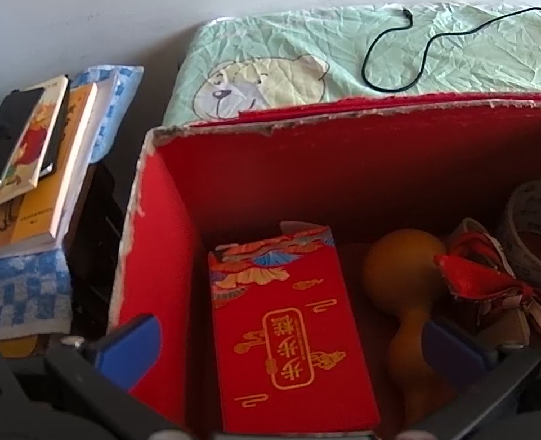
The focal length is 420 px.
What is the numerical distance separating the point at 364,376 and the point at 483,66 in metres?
0.401

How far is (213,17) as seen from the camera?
56.8cm

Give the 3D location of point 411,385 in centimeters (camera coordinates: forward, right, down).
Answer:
(21.4, 7.8, 9.3)

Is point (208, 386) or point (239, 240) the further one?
point (239, 240)

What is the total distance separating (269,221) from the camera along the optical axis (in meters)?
0.281

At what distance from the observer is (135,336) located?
119 mm

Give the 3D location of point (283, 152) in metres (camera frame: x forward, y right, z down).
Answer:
(0.229, 0.007, -0.037)

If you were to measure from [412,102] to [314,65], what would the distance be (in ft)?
0.891

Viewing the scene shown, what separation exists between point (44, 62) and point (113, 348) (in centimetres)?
68.1

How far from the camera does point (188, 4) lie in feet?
1.803

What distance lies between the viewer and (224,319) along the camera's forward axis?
239mm

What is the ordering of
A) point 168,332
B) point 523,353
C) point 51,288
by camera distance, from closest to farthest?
point 523,353 → point 168,332 → point 51,288

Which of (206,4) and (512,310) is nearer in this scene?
(512,310)

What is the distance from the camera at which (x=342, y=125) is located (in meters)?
0.215

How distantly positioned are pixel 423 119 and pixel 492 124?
0.045 metres

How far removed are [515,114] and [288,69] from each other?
305mm

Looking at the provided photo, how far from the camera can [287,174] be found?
24.5cm

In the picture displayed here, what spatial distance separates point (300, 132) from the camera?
0.218m

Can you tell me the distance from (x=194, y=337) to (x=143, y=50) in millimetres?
518

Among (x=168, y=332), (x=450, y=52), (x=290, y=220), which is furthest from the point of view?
(x=450, y=52)

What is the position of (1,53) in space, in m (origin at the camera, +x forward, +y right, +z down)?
(0.579, -0.472, -0.286)

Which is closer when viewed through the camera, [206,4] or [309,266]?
[309,266]

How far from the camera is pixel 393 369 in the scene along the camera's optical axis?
0.220 meters
